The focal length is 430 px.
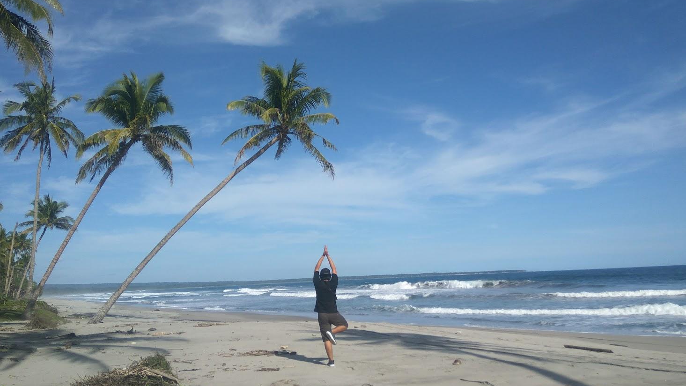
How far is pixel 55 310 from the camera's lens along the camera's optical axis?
16.7 meters

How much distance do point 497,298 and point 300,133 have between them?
2015cm

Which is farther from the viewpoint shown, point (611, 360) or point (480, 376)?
point (611, 360)

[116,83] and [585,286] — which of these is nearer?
[116,83]

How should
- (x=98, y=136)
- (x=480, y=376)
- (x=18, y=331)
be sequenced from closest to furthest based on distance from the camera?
(x=480, y=376), (x=18, y=331), (x=98, y=136)

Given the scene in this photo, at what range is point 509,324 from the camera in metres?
16.6

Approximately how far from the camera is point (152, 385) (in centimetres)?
535

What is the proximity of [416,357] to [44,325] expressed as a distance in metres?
11.3

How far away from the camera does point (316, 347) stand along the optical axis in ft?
29.4

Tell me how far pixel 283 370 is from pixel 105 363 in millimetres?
3142

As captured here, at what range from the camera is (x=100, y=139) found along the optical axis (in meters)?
16.2

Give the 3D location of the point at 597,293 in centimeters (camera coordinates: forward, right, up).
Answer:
(2866, 1684, -668)

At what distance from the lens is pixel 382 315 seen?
69.8ft

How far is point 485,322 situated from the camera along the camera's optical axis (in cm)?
1736

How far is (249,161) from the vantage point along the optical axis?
16.6 metres

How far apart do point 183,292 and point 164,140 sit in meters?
65.9

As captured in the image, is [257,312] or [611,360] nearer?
[611,360]

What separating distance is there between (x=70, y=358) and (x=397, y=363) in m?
5.74

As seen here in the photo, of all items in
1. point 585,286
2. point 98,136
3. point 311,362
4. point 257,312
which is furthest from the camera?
point 585,286

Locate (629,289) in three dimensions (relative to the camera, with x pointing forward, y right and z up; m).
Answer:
(31.65, 20.90, -7.03)

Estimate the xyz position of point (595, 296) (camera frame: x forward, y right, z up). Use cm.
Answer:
(2729, 1595, -654)

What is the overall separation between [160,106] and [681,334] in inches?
761

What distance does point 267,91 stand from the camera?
16.9 m
